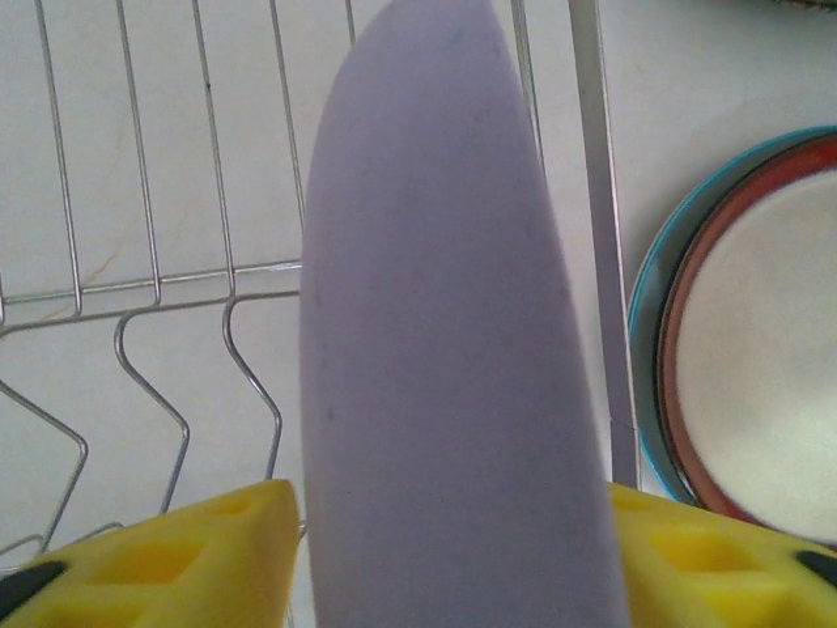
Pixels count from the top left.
Q: In the photo, does the lilac plate at 446,366 lie right or left of the rack at 598,195?
A: Left.
Q: Would going 10 cm forward take the gripper's fingertips beyond the rack at 598,195? Yes or no?
A: No.
Q: camera-relative depth of the rack at 598,195 versus the lilac plate at 446,366: farther or closer?
A: Farther.
Q: The lilac plate at 446,366 won't move. To reach it, does the rack at 598,195 go up or down in the image?
A: Down.
